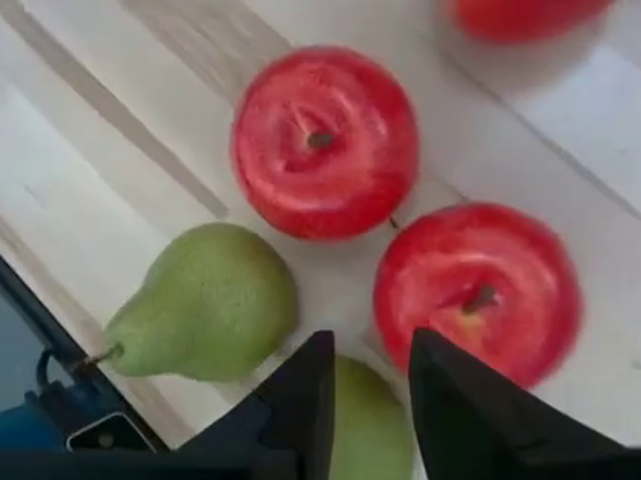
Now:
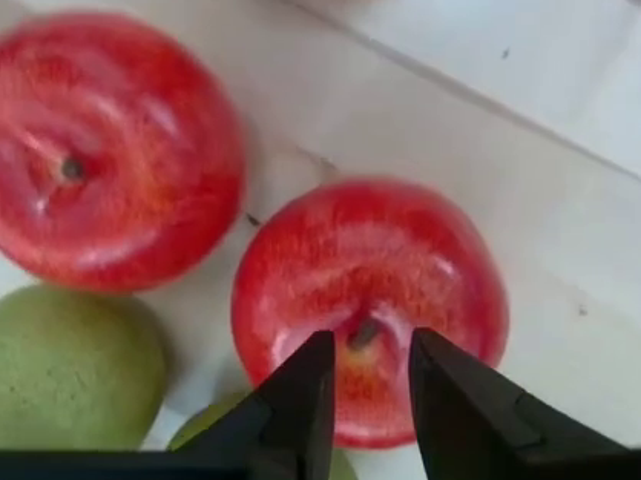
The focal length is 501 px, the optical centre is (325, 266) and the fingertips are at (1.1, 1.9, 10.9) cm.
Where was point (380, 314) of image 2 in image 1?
[492, 294]
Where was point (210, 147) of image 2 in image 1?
[404, 154]
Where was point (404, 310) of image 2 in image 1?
[505, 298]
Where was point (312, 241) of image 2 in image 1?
[453, 234]
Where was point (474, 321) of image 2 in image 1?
[555, 320]
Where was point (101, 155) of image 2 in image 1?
[338, 138]
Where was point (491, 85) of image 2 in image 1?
[609, 173]
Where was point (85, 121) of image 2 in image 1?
[336, 115]
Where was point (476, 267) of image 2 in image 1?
[565, 284]
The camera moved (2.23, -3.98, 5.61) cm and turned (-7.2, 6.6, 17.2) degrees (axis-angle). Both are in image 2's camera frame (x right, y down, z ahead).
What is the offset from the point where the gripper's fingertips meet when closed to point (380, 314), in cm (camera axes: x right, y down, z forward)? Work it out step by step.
Same point in image 1: (492, 294)
Lens distortion: small
Corrected for the turn = (492, 294) rotated by (7.2, -6.6, -17.2) degrees = (423, 191)
Parallax in y = 191 - 314 = -123 px
Pixels from centre = 191 - 266 = -75 px
Depth = (focal length * move down - pixels from centre * move ahead) / parallax = (501 * (-3.98) - (-75) * 5.61) / (-123) = (-1993.98 - (-420.75)) / (-123) = -1573.23 / (-123) = 12.8 cm
Right of the camera = (x - centre x) * depth / focal length = (380 - 325) * 12.8 / 501 = 1.4 cm
Down from the camera = (y - centre y) * depth / focal length = (314 - 266) * 12.8 / 501 = 1.2 cm
From the fingertips = (right, down, depth) - fingertips = (1.4, 1.2, 12.8) - (1.1, 1.9, 10.9) = (0.3, -0.7, 1.9) cm
Between the fingers? no
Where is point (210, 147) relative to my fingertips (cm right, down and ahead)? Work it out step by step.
Same point in image 1: (404, 154)
Lens distortion: small
Corrected for the turn = (404, 154) rotated by (7.2, -6.6, -17.2) degrees = (301, 77)
Parallax in x = 301 - 210 = 91 px
Pixels from centre = 301 - 325 = -24 px
Depth = (focal length * move right - pixels from centre * move ahead) / parallax = (501 * 2.23 - (-24) * 5.61) / 91 = (1117.23 - (-134.64)) / 91 = 1251.87 / 91 = 13.8 cm
Right of the camera = (x - centre x) * depth / focal length = (210 - 325) * 13.8 / 501 = -3.2 cm
Down from the camera = (y - centre y) * depth / focal length = (147 - 266) * 13.8 / 501 = -3.3 cm
From the fingertips = (right, down, depth) - fingertips = (-3.2, -3.3, 13.8) - (1.1, 1.9, 10.9) = (-4.3, -5.2, 2.9) cm
Between the fingers? no
